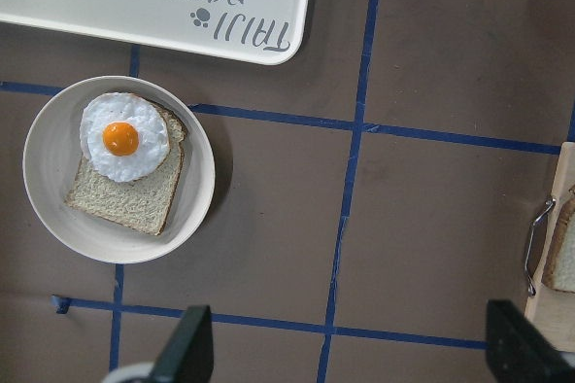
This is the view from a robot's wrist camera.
The fried egg — how far ahead of the fingertips along the approach axis? (in cm) Round it. Digits only.
30
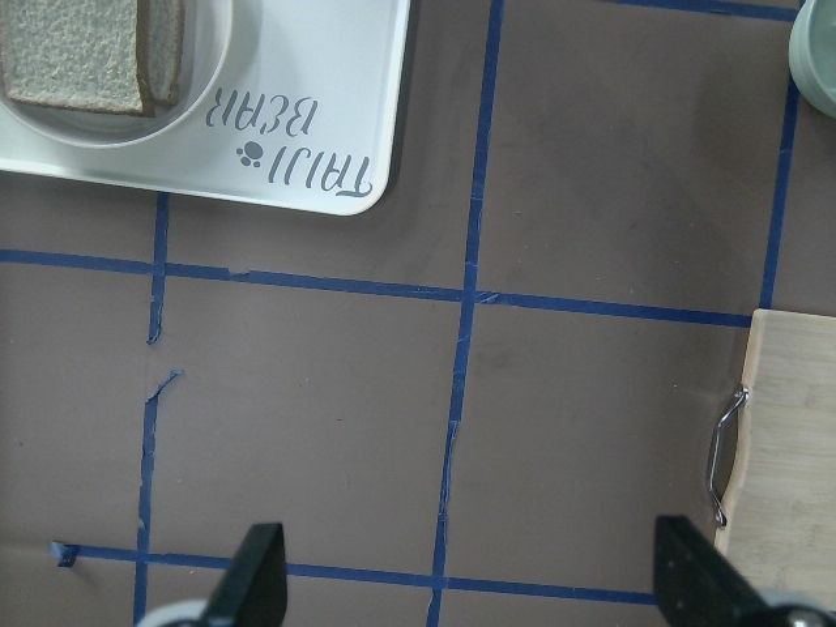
The bread at (71, 52) — how far ahead of the fingertips along the approach axis? (in cm) Round it. Digits only.
29
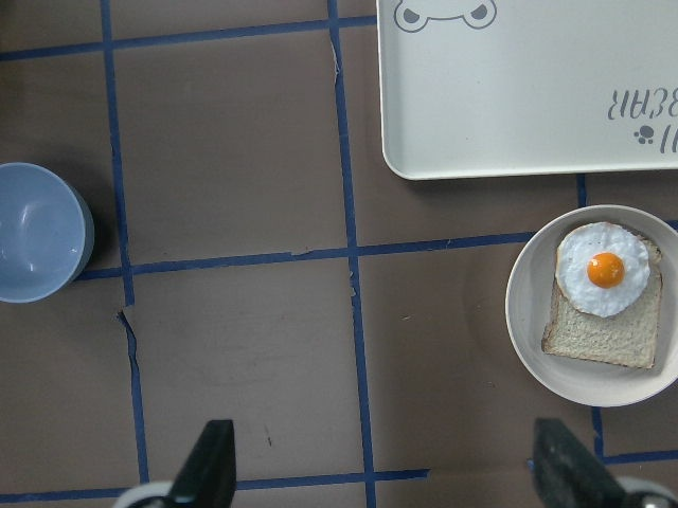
The fried egg — how far ahead of the fingertips along the approach axis? (in cm) Round it. Digits only.
32
